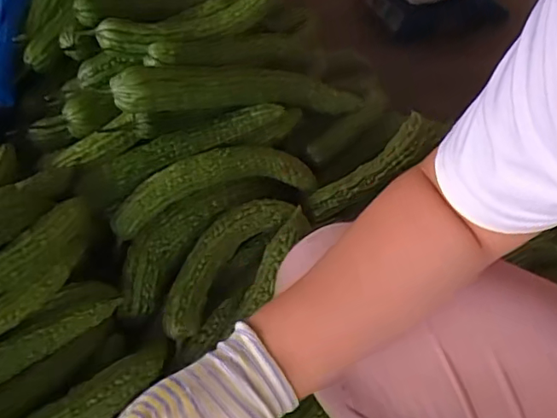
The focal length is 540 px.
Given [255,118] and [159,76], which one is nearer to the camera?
[159,76]

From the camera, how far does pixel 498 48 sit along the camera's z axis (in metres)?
1.510

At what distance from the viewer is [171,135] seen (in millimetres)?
659

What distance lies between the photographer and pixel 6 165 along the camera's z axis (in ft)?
2.010

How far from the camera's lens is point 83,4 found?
0.659m

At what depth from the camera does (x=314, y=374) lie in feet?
1.164

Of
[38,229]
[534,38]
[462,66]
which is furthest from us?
[462,66]

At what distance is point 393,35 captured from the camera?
50.01 inches

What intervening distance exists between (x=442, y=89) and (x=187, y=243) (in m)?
1.025

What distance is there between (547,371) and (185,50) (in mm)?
500

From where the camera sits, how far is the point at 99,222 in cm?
63.5

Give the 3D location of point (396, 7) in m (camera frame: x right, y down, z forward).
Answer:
(0.284, -0.486, 1.295)

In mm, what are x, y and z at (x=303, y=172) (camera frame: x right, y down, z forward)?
(32, -46, 690)

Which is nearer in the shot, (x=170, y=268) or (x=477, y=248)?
(x=477, y=248)

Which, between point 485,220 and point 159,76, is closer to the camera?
point 485,220

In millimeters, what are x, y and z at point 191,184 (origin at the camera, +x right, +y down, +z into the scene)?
(-102, -29, 648)

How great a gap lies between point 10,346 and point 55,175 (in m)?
0.185

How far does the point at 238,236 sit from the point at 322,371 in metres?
0.296

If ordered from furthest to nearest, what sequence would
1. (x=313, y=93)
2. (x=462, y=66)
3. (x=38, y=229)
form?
1. (x=462, y=66)
2. (x=313, y=93)
3. (x=38, y=229)

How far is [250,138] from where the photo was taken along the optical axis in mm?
679

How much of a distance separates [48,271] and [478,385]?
1.375 feet

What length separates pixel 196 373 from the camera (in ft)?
1.083

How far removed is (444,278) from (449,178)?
7.5cm
